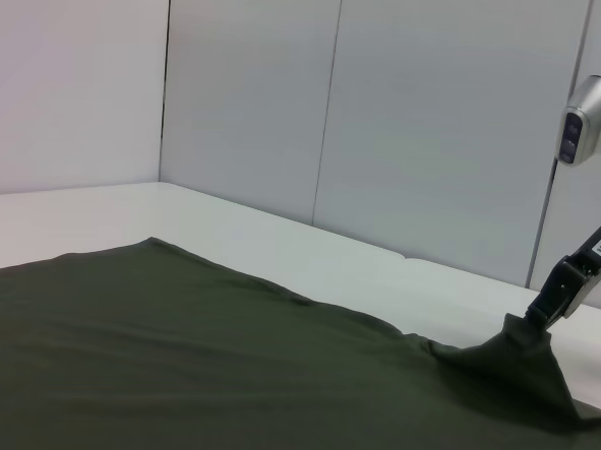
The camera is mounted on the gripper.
Please verify whether the lens is less than 15 in from the spot at pixel x=62, y=264.
no
What's the z-distance of the cloth at x=513, y=350 from the camera?
21.1 in
Is it the spot at pixel x=403, y=341 or the spot at pixel x=475, y=78 that's closer to the camera?
the spot at pixel x=403, y=341
What's the z-distance of the spot at pixel x=319, y=394 from the camera?
20.2 in
